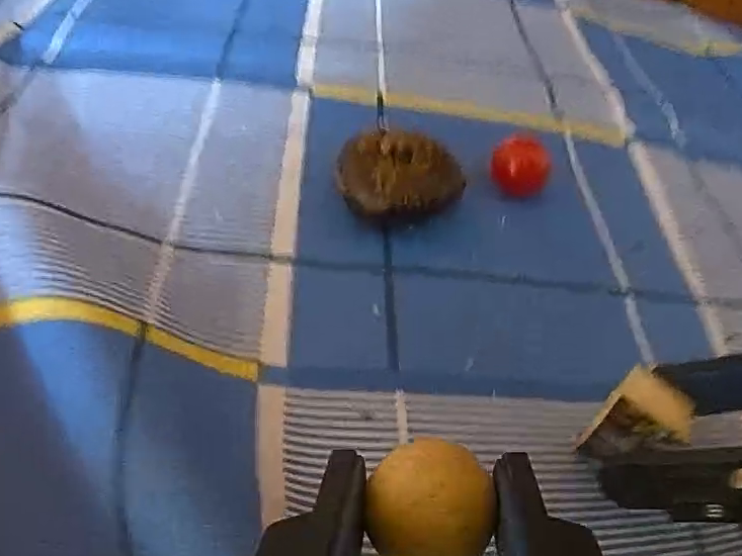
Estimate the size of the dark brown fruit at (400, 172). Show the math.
Physical size ≈ 4.7 cm
Edge pixels: (337, 186), (456, 161)
Size in pixels = √((456 − 337)² + (186 − 161)²) = 122 px
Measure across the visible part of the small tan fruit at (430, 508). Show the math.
Physical size ≈ 2.5 cm
Edge pixels: (376, 550), (484, 469)
Size in pixels = √((484 − 376)² + (550 − 469)²) = 135 px
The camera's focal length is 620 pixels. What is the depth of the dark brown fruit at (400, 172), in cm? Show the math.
Depth = focal length × physical size ÷ size in pixels = 620 × 4.7 ÷ 122 = 23.9 cm
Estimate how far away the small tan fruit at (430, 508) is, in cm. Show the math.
Depth = focal length × physical size ÷ size in pixels = 620 × 2.5 ÷ 135 = 11.5 cm
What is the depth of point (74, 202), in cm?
19.3
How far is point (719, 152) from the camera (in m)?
0.338
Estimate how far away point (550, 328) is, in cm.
22.1
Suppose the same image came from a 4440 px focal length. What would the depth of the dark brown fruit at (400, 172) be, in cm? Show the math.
Depth = focal length × physical size ÷ size in pixels = 4440 × 4.7 ÷ 122 = 171.0 cm
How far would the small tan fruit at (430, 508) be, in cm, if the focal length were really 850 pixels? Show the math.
Depth = focal length × physical size ÷ size in pixels = 850 × 2.5 ÷ 135 = 15.7 cm
